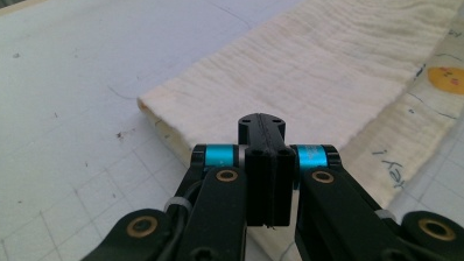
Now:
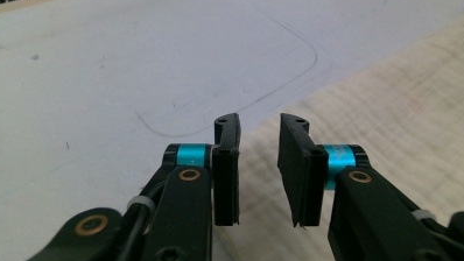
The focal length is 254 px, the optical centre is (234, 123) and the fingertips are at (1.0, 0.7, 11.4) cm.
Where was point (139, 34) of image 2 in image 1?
[104, 28]
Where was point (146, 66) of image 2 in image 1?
[112, 52]
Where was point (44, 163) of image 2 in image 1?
[39, 128]
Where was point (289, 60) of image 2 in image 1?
[228, 34]
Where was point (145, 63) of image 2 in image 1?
[111, 50]
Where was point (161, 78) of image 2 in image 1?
[126, 59]
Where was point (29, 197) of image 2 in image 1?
[32, 151]
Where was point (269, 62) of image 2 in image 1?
[212, 38]
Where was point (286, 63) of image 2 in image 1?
[225, 37]
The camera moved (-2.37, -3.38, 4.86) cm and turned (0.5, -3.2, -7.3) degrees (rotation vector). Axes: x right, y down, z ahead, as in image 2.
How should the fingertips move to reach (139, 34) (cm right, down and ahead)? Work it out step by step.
Same point in image 1: (104, 28)
Lens distortion: small
Without the rotation = (104, 28) rotated by (-0.5, 3.2, 7.3) degrees = (134, 18)
Shift in y = 18 − 34 = -16 px
Pixels from centre = 18 − 123 = -105 px
Depth = (focal length × move down − pixels from centre × move ahead) / shift = (254 × (-3.38) − (-105) × 4.86) / (-16) = (-858.52 − (-510.3)) / (-16) = -348.22 / (-16) = 21.8 cm
Right of the camera = (x − centre x) × depth / focal length = (139 − 234) × 21.8 / 254 = -8.2 cm
Down from the camera = (y − centre y) × depth / focal length = (34 − 123) × 21.8 / 254 = -7.6 cm
From the fingertips = (right, down, depth) − fingertips = (-8.2, -7.6, 21.8) − (1.0, 0.7, 11.4) = (-9.2, -8.3, 10.4) cm
Between the fingers? no
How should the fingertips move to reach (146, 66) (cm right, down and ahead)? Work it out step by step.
Same point in image 1: (112, 52)
Lens distortion: small
Without the rotation = (112, 52) rotated by (-0.5, 3.2, 7.3) degrees = (139, 42)
Shift in y = 42 − 66 = -24 px
Pixels from centre = 42 − 123 = -81 px
Depth = (focal length × move down − pixels from centre × move ahead) / shift = (254 × (-3.38) − (-81) × 4.86) / (-24) = (-858.52 − (-393.66)) / (-24) = -464.86 / (-24) = 19.4 cm
Right of the camera = (x − centre x) × depth / focal length = (146 − 234) × 19.4 / 254 = -6.7 cm
Down from the camera = (y − centre y) × depth / focal length = (66 − 123) × 19.4 / 254 = -4.4 cm
From the fingertips = (right, down, depth) − fingertips = (-6.7, -4.4, 19.4) − (1.0, 0.7, 11.4) = (-7.7, -5.1, 8.0) cm
Between the fingers? no
